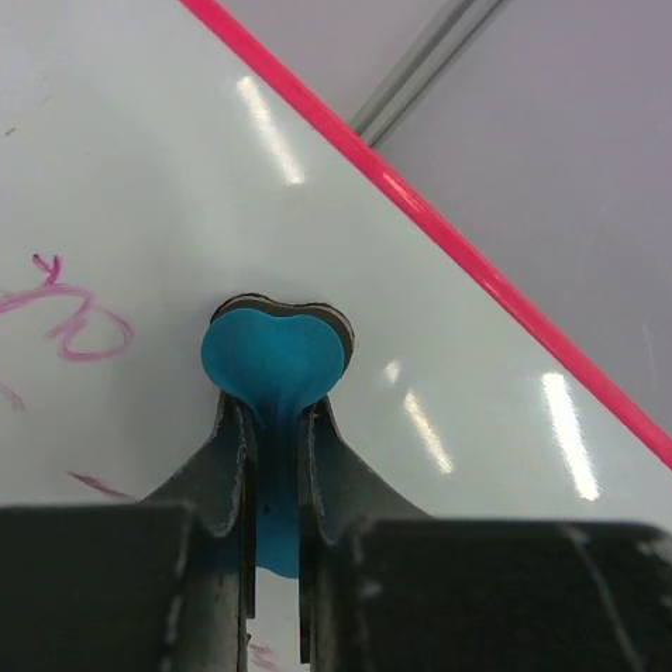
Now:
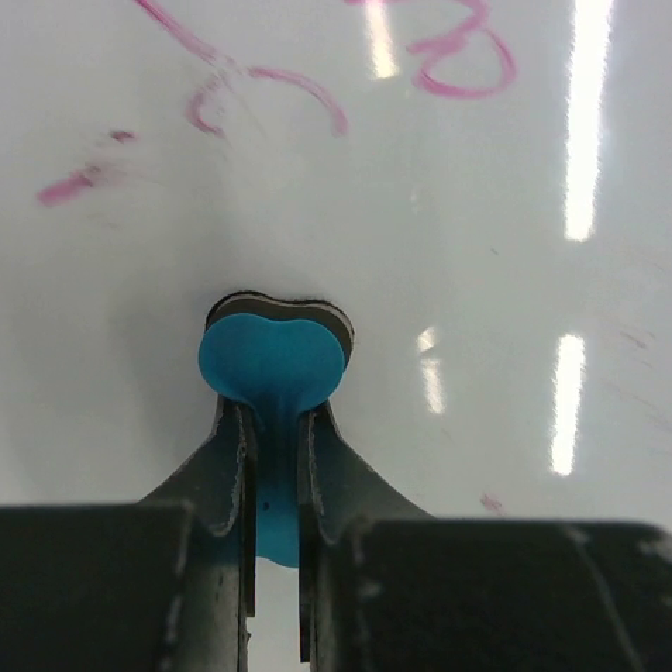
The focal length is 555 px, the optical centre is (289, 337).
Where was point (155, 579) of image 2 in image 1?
on the gripper
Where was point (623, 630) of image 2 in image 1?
on the gripper
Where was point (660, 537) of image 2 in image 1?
on the gripper
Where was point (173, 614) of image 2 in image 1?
on the gripper
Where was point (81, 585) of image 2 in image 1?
on the gripper
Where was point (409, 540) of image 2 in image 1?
on the gripper
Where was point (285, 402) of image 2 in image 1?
moved
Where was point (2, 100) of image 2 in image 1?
out of view
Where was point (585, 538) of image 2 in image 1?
on the gripper
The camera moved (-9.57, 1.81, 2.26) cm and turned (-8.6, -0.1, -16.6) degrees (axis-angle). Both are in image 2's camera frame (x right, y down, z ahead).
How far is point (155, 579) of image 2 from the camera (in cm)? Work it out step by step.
Match in image 1: it moves with the camera, so can't triangulate
Depth ~ 3.4 cm
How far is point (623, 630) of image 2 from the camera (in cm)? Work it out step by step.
Match in image 1: it moves with the camera, so can't triangulate
Depth ~ 3.1 cm
